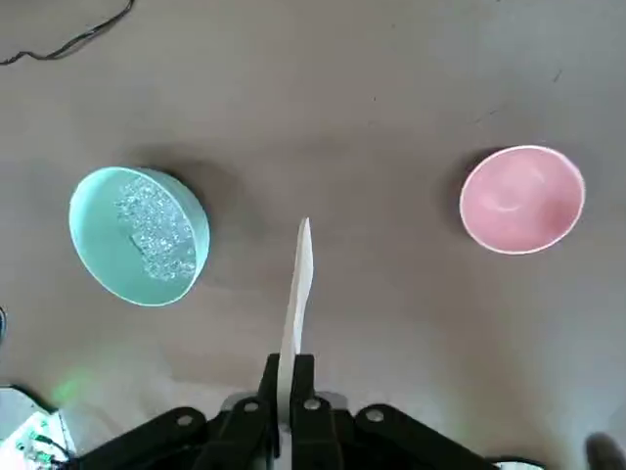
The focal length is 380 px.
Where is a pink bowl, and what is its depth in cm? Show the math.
Position in the image: (522, 198)
Opposite edges: (522, 146), (522, 253)
Apparent size = 253 − 146 = 107 px
Real size ≈ 11.7 cm
Depth = focal length × real size ÷ apparent size = 380 × 11.7 ÷ 107 = 41.6 cm
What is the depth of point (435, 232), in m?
0.49
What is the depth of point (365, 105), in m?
0.46
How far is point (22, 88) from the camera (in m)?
0.58
